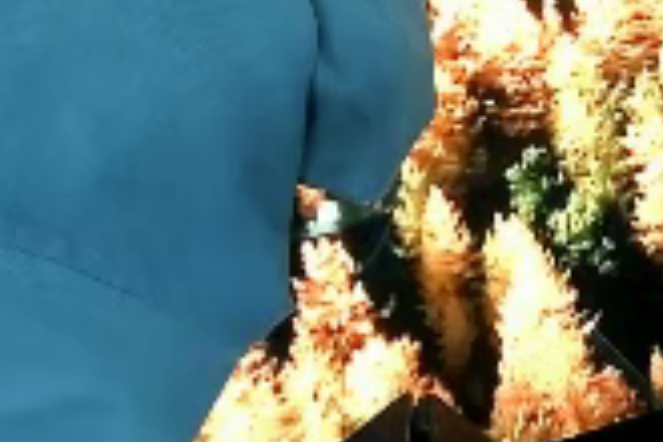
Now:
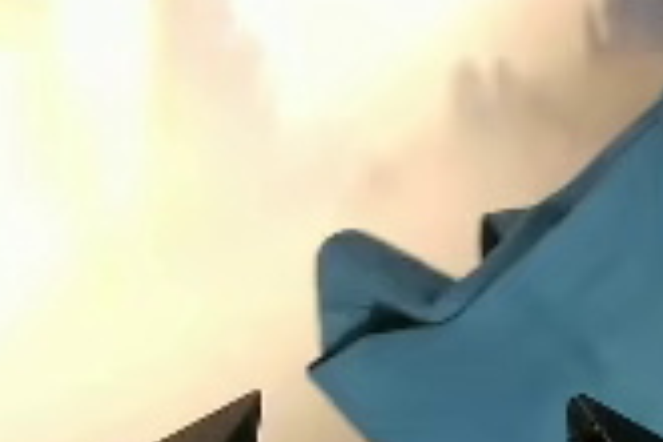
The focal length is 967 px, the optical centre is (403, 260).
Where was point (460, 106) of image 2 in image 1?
out of view
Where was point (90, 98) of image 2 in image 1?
out of view
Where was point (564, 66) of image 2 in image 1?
out of view
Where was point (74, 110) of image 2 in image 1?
out of view
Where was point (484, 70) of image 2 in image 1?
out of view
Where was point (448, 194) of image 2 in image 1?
out of view
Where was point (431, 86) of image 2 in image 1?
out of view
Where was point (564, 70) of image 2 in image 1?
out of view
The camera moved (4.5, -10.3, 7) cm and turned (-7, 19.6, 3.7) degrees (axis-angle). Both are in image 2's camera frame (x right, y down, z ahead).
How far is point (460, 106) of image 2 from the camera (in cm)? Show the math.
Same point in image 1: out of view, so can't triangulate
Depth by eye: about 33.6 cm
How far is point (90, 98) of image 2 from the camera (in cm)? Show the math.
Same point in image 1: out of view, so can't triangulate
Depth by eye: about 27.9 cm
